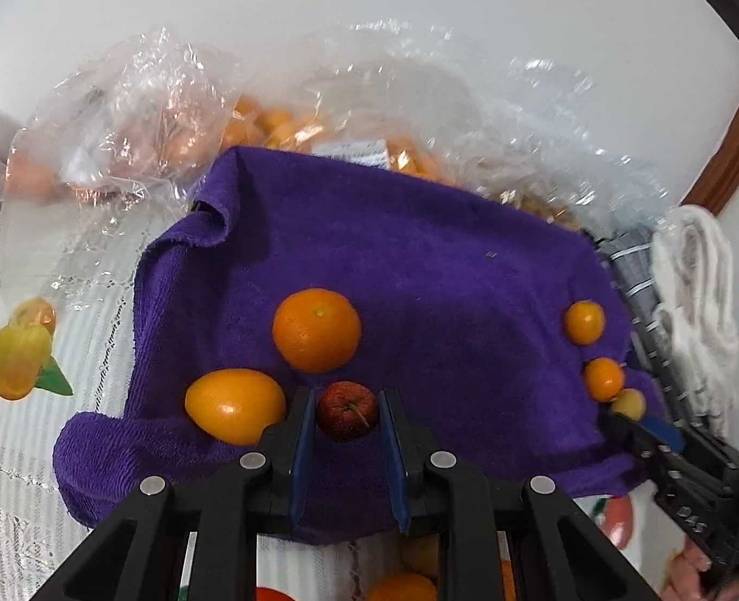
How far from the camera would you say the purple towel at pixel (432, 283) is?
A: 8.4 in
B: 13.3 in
A: 8.4 in
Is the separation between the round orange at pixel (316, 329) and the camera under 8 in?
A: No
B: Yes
B: Yes
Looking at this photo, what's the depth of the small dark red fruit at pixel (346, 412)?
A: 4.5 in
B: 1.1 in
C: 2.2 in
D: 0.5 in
A: 4.5 in
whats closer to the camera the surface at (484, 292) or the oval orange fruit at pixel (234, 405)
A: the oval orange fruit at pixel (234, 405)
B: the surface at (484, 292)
A: the oval orange fruit at pixel (234, 405)
